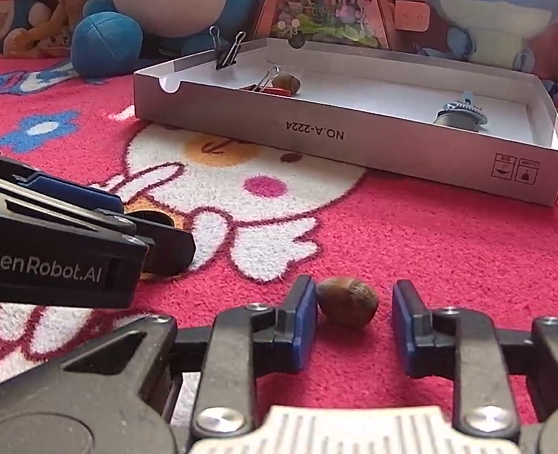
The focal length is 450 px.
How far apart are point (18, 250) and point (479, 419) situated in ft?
0.306

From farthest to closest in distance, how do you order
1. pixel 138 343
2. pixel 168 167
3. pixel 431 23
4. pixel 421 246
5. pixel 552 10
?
1. pixel 431 23
2. pixel 552 10
3. pixel 168 167
4. pixel 421 246
5. pixel 138 343

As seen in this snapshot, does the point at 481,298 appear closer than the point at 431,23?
Yes

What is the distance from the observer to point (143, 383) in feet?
0.232

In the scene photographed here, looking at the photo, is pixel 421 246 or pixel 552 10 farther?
pixel 552 10

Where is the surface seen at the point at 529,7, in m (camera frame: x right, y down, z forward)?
(0.239, -0.213, 0.362)

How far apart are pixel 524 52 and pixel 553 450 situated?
46.3 centimetres

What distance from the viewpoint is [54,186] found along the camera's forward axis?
0.553 ft

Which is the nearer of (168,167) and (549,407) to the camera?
(549,407)

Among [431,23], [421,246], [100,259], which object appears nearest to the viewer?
[100,259]

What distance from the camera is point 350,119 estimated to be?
25.6 centimetres

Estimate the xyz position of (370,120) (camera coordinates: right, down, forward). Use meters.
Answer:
(0.051, -0.060, 0.251)

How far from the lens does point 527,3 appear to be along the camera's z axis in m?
0.360

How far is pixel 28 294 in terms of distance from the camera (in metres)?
0.094

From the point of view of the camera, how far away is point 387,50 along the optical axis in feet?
1.428

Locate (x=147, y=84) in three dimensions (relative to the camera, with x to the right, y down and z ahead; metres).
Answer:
(-0.097, -0.098, 0.309)

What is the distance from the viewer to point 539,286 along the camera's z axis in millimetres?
172

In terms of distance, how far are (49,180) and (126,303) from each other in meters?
0.078

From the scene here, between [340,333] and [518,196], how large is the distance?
0.146m

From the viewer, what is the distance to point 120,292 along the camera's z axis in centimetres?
11.8

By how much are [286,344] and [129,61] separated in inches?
16.47

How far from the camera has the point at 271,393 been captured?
5.35 inches

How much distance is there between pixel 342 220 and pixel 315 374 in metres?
0.094
